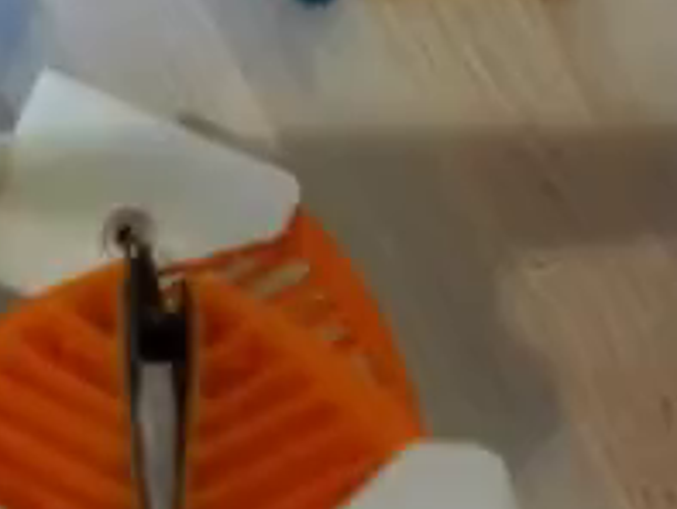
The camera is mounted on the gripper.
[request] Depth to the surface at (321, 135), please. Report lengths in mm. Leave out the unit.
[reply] 400
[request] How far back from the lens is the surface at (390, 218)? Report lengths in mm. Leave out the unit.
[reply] 403
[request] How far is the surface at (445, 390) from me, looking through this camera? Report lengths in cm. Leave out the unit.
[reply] 40.7
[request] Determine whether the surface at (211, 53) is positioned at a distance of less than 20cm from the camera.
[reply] no
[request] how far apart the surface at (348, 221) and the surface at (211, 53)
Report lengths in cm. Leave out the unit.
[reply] 6.9
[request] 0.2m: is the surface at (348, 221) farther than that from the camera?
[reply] yes
